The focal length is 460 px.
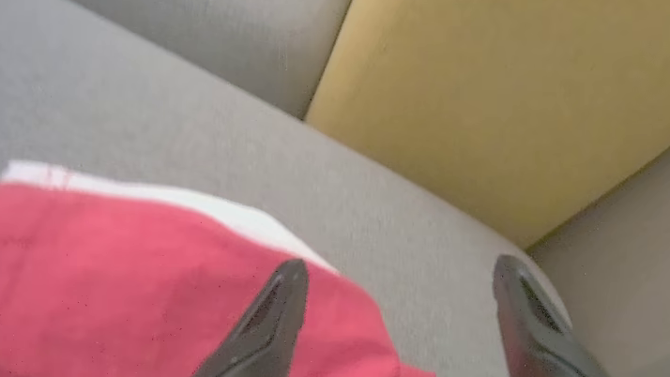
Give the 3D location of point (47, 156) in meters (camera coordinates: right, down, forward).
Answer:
(-0.139, -0.015, 0.244)

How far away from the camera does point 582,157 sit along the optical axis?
41.2cm

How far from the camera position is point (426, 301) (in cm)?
30.8

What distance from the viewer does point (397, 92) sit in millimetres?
424

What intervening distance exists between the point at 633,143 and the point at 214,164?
354 millimetres

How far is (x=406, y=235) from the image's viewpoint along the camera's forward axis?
0.347 m

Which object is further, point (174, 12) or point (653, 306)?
point (174, 12)

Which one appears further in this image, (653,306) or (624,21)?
(653,306)

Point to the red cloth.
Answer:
(73, 347)

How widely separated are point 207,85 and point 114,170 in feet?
0.378

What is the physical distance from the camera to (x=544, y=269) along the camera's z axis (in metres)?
0.523

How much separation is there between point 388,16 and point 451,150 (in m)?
0.132

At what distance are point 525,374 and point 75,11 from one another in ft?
1.172

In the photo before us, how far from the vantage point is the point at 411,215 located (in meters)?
0.370

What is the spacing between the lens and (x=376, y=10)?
0.433 m

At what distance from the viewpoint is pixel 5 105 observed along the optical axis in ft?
0.832

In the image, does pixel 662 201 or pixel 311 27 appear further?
pixel 311 27

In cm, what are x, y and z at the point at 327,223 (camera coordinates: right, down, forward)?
(-0.4, 2.4, 31.0)
